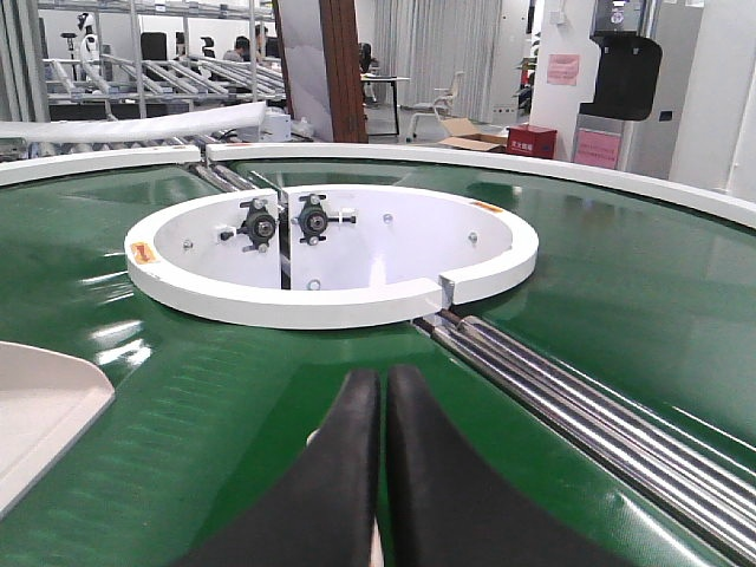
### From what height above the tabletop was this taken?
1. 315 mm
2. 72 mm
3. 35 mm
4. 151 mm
1.

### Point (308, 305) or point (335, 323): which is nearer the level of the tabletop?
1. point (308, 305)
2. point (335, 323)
2.

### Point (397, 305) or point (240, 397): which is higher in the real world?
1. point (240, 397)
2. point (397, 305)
2.

